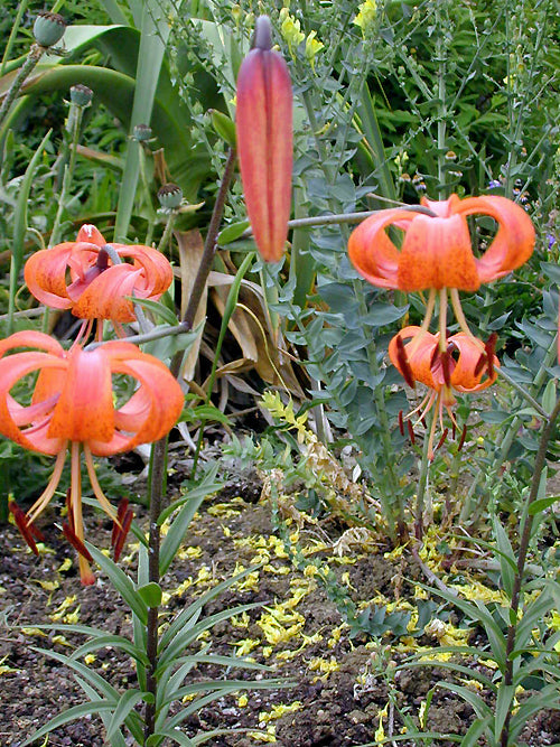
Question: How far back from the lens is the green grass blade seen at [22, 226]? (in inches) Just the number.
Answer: 32.5

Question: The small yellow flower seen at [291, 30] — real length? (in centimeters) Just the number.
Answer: 2.4

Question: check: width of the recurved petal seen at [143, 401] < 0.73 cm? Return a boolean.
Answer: False

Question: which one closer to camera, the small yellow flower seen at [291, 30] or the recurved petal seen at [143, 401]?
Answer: recurved petal

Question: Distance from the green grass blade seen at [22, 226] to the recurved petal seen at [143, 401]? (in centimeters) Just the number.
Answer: 41.7

